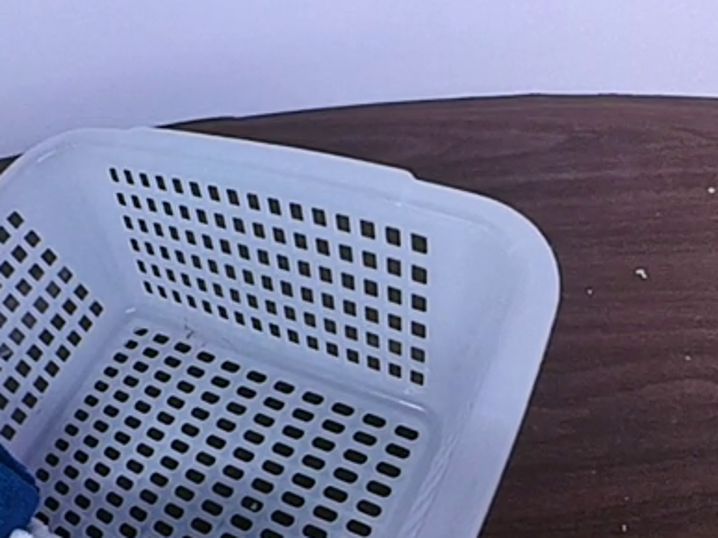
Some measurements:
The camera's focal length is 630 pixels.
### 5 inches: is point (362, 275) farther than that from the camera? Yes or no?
Yes.

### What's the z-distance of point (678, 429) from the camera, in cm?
~25.1 centimeters.

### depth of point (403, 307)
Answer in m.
~0.245 meters.

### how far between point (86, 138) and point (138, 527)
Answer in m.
~0.186 meters.

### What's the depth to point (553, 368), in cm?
~28.3 centimeters.

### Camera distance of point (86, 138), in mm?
~283 millimeters.

